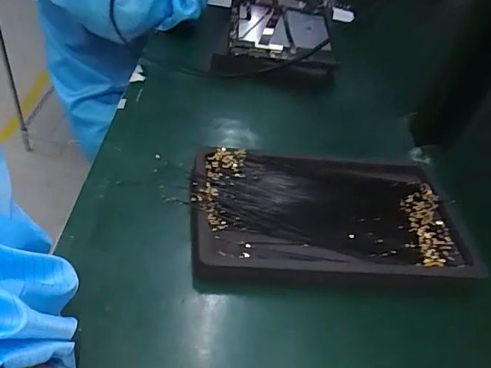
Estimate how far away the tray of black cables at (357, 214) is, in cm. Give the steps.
Endpoints: (191, 227), (467, 232)
Actual size ≈ 25.8 cm
Apparent size = √((467 - 191)² + (232 - 227)²) = 276 px
Focal length ≈ 440 px
Depth = focal length × actual size / apparent size = 440 × 25.8 / 276 = 41.1 cm
